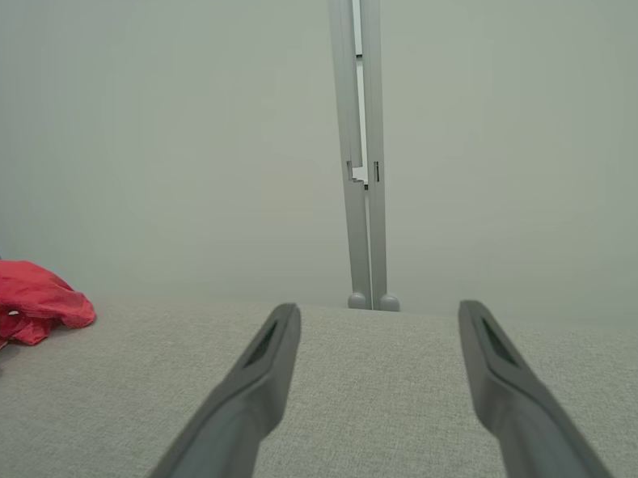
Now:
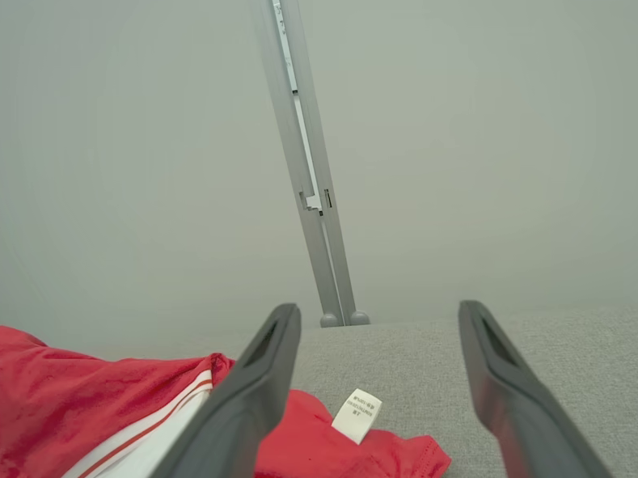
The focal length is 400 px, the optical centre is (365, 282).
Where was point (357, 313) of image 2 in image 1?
[387, 296]
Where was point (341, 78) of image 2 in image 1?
[411, 44]
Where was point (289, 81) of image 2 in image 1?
[354, 42]
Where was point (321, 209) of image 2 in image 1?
[367, 183]
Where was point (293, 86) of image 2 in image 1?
[358, 50]
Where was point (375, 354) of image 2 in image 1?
[418, 349]
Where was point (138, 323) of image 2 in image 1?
[162, 276]
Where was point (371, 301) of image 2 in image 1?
[400, 286]
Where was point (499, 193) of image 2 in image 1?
[561, 193]
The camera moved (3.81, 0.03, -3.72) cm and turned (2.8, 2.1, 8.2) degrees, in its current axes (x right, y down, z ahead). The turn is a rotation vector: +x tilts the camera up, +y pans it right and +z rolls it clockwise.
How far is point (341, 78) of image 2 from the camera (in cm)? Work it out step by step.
Same point in image 1: (411, 44)
Lens distortion: small
Without the rotation = (411, 44) rotated by (-2.8, -2.1, -8.2) degrees = (363, 67)
Shift in x = 363 − 341 = 22 px
Pixels from centre = 363 − 365 = -2 px
Depth = (focal length × move right − pixels from centre × move ahead) ÷ shift = (400 × 3.81 − (-2) × (-3.72)) ÷ 22 = (1524 − 7.44) ÷ 22 = 1516.56 ÷ 22 = 68.9 cm
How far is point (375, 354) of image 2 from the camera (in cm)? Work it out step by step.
Same point in image 1: (418, 349)
Lens distortion: small
Without the rotation = (418, 349) rotated by (-2.8, -2.1, -8.2) degrees = (414, 362)
Shift in x = 414 − 375 = 39 px
Pixels from centre = 414 − 365 = 49 px
Depth = (focal length × move right − pixels from centre × move ahead) ÷ shift = (400 × 3.81 − 49 × (-3.72)) ÷ 39 = (1524 − (-182.28)) ÷ 39 = 1706.28 ÷ 39 = 43.8 cm
